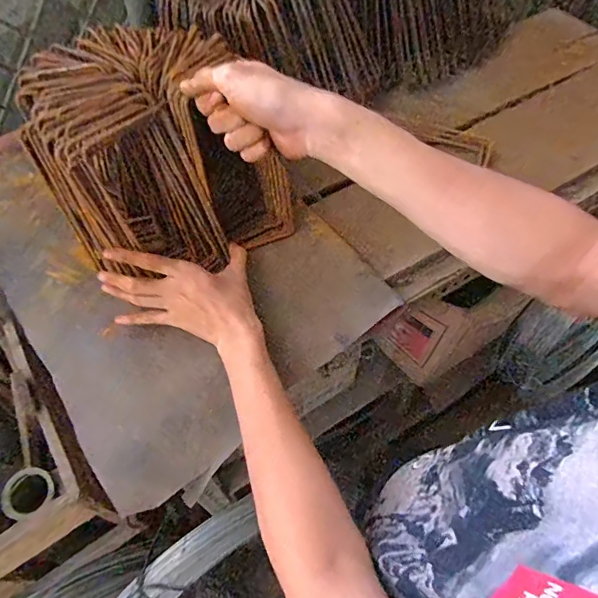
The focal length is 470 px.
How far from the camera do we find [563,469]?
26.6 centimetres

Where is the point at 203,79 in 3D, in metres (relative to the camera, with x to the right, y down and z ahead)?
(-0.077, -0.177, 0.373)

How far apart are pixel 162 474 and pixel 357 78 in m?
0.586

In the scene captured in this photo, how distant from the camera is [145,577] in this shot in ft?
2.334

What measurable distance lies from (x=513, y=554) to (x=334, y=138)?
0.951 feet

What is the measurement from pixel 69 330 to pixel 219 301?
0.171 m

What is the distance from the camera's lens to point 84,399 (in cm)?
46.7

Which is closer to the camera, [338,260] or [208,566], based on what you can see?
[338,260]

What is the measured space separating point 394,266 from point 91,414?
14.68 inches

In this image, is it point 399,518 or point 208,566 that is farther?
point 208,566

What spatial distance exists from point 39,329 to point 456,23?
2.406ft

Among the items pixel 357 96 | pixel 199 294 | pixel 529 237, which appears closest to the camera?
pixel 529 237

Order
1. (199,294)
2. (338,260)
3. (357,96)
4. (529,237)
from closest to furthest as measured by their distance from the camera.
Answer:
1. (529,237)
2. (199,294)
3. (338,260)
4. (357,96)

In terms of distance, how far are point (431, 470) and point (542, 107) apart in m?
0.652

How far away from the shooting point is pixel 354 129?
13.97 inches

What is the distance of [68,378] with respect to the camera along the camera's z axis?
47.3 centimetres

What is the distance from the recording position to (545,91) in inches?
30.38

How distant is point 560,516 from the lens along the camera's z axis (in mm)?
241

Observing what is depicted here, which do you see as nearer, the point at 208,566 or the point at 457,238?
the point at 457,238

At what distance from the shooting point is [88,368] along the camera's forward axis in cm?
48.2

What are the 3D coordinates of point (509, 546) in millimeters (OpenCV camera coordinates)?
(108, 127, 245)

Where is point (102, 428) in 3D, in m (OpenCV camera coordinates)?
(-0.195, 0.128, 0.457)

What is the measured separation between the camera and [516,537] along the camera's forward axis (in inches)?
9.76
